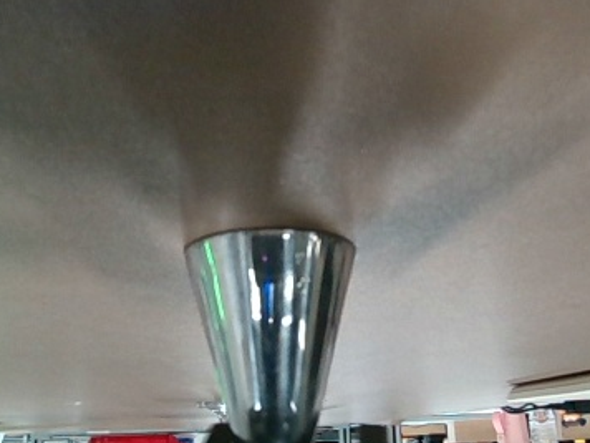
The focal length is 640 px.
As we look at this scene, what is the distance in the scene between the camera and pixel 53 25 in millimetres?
74

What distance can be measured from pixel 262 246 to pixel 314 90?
0.179 ft

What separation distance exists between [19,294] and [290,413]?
0.103 m

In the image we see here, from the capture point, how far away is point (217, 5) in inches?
2.82

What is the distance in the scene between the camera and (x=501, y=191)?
0.124 meters

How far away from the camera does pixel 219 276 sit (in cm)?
14.1

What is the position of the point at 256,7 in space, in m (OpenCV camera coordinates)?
(-0.004, -0.023, 0.072)

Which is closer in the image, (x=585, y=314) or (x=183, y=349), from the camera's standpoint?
(x=585, y=314)

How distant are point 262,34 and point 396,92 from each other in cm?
2.2

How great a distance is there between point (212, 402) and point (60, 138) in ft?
2.258

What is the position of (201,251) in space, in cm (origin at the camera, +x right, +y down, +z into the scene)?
(-2.0, 0.7, 14.4)

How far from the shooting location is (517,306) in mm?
233

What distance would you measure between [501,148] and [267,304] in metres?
0.059

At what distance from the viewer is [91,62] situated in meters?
0.081

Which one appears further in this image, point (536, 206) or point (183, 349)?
point (183, 349)

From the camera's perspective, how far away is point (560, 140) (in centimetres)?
10.2

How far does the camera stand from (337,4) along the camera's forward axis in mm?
71

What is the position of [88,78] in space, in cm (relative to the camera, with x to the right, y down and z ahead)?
(-2.6, -1.8, 8.5)

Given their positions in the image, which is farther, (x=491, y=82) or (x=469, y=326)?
(x=469, y=326)

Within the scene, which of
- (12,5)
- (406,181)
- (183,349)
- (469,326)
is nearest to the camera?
(12,5)

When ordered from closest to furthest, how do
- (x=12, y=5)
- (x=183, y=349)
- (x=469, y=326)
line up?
1. (x=12, y=5)
2. (x=469, y=326)
3. (x=183, y=349)

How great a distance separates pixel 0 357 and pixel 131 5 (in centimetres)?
29.8

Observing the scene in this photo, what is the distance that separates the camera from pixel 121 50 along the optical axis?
0.079 metres
